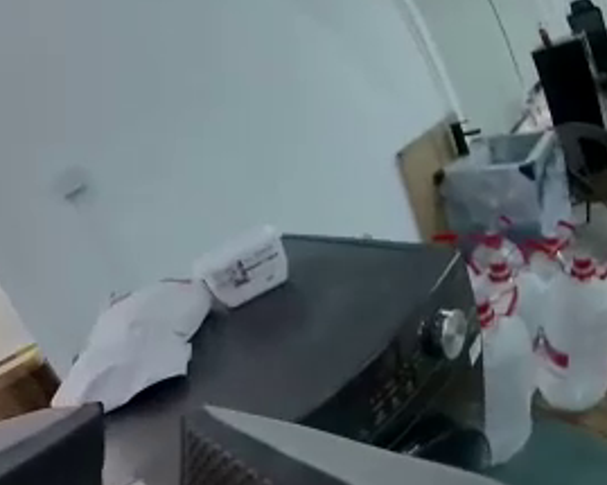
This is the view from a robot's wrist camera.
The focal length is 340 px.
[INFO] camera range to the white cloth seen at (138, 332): 0.449 m.
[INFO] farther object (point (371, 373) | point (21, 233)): Point (21, 233).
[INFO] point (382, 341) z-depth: 0.410 m.
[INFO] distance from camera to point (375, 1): 1.666 m.
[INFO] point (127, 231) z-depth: 0.987 m.
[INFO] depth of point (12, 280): 0.766 m.
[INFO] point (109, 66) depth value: 0.914 m.
